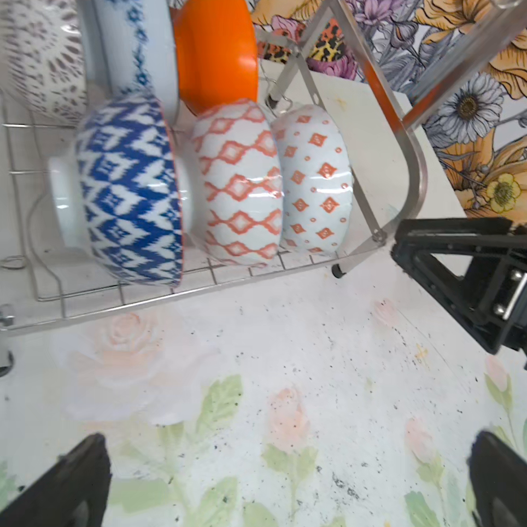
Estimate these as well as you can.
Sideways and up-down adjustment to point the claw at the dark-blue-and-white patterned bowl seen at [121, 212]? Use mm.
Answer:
Left: 82 millimetres; up: 21 millimetres.
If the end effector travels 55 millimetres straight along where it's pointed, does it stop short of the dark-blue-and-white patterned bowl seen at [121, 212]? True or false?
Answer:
True.
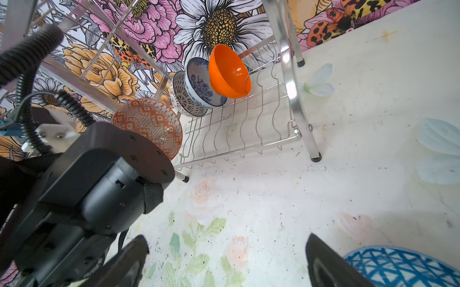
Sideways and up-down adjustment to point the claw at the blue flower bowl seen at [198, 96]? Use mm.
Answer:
Left: 55 millimetres; up: 30 millimetres.
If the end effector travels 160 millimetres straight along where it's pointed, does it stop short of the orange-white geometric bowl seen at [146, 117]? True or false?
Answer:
True.
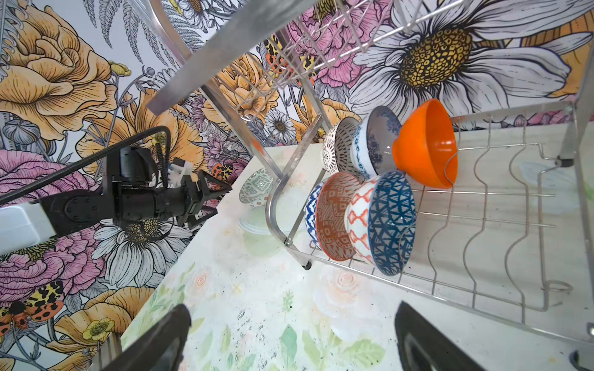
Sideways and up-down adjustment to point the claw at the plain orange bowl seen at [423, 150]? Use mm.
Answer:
Right: 161 millimetres; up: 23 millimetres.
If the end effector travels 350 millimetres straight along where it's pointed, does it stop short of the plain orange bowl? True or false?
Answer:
False.
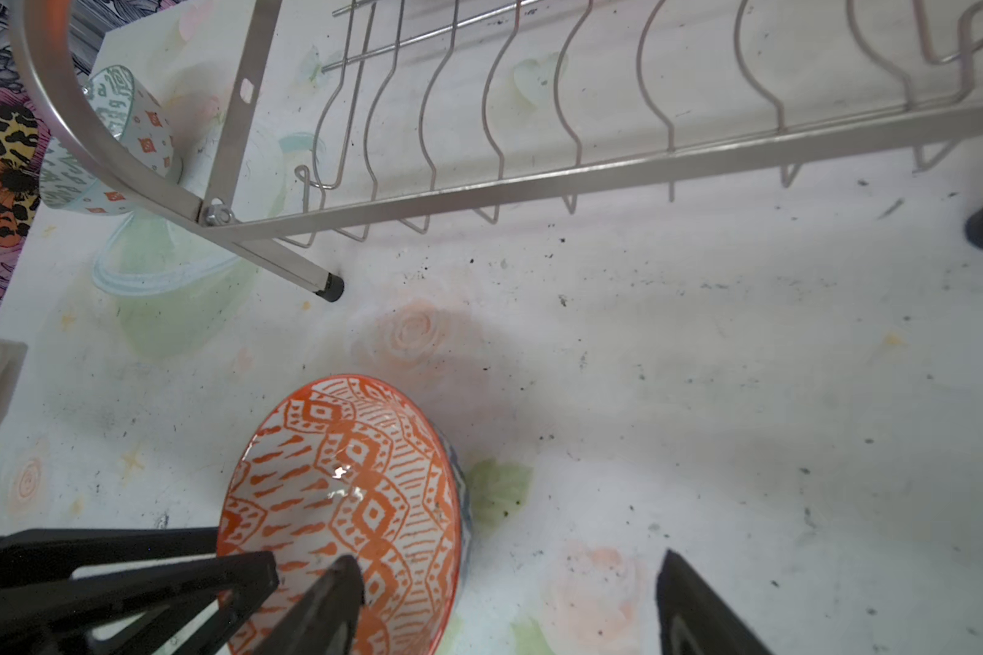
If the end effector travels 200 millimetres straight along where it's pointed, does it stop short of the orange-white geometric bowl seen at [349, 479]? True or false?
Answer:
False.
